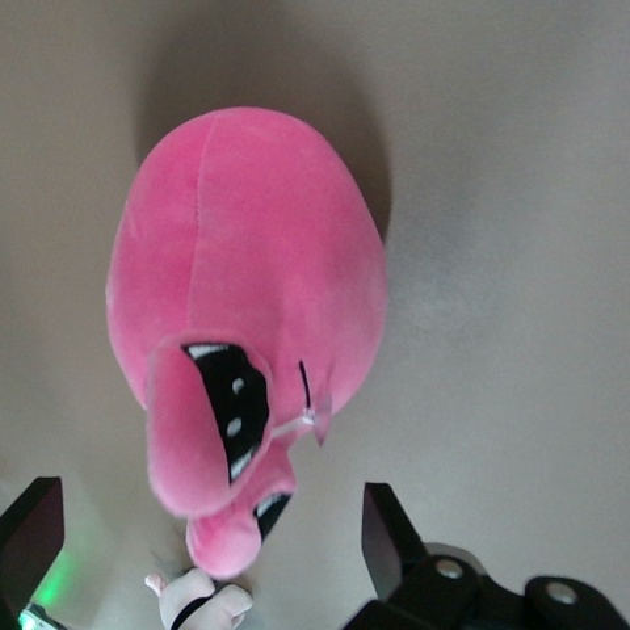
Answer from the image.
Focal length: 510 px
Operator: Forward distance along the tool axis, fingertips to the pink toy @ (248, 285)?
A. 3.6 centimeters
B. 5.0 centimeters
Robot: A
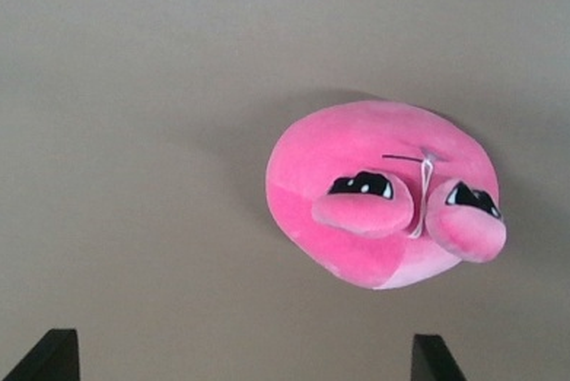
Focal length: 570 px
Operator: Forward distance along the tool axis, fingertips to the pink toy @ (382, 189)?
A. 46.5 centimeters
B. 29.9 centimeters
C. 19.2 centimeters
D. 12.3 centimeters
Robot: C
